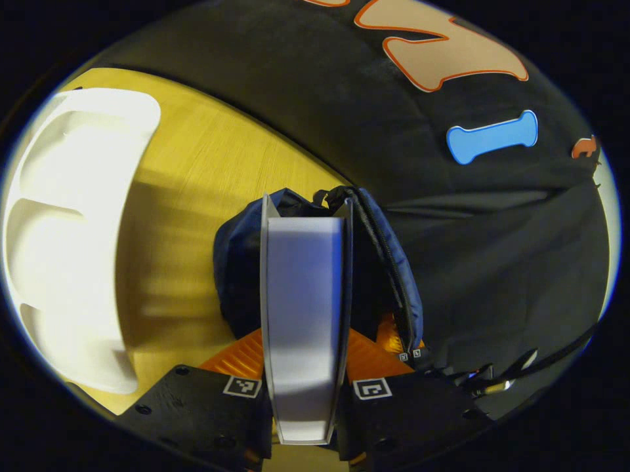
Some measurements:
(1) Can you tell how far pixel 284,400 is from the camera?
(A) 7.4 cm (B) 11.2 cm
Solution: (A) 7.4 cm
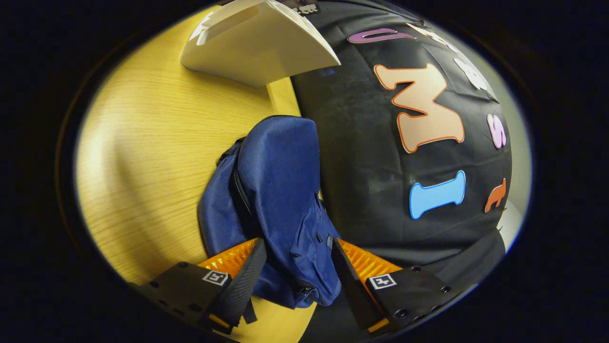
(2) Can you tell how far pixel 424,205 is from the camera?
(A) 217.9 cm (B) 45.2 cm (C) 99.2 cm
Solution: (B) 45.2 cm
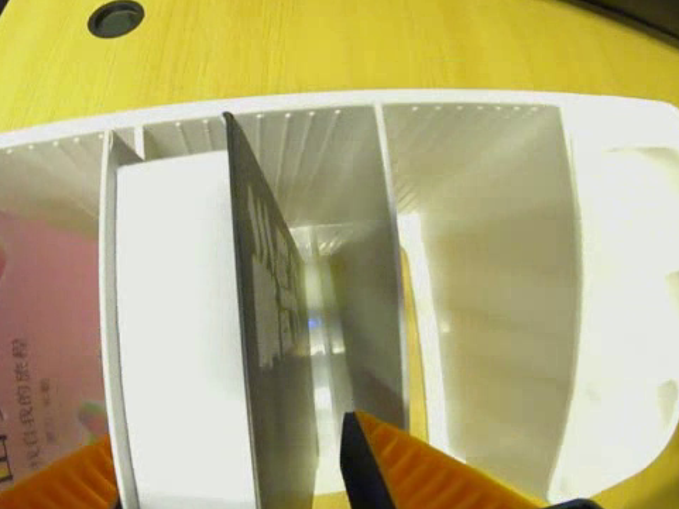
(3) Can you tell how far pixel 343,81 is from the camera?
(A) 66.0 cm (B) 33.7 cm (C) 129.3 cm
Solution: (B) 33.7 cm
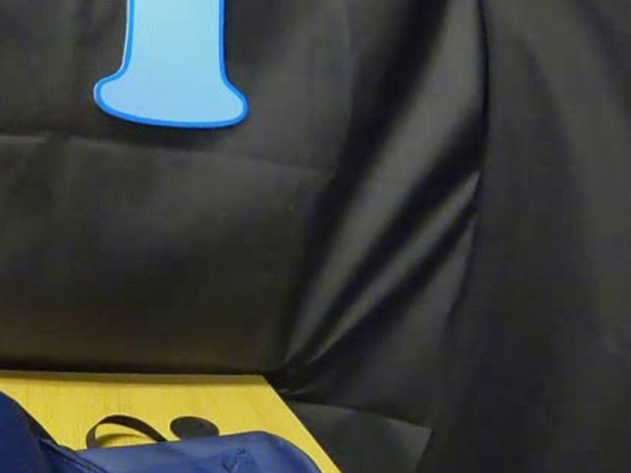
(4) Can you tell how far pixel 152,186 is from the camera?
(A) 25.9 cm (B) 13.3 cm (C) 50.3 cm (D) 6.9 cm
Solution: (C) 50.3 cm
